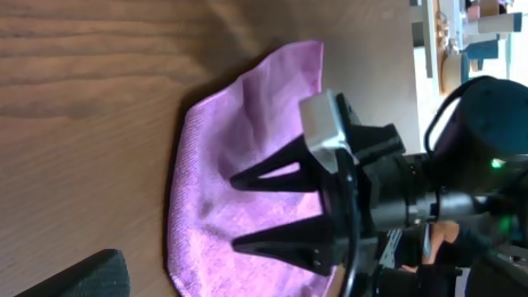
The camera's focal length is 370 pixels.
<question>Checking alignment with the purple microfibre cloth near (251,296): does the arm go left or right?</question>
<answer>Going by the photo, left.</answer>
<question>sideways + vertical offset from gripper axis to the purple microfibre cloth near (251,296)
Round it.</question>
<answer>Move the gripper 4 cm to the left and 23 cm down.</answer>
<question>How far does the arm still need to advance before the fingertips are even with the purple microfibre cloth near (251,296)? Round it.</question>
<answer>It's 19 cm.</answer>
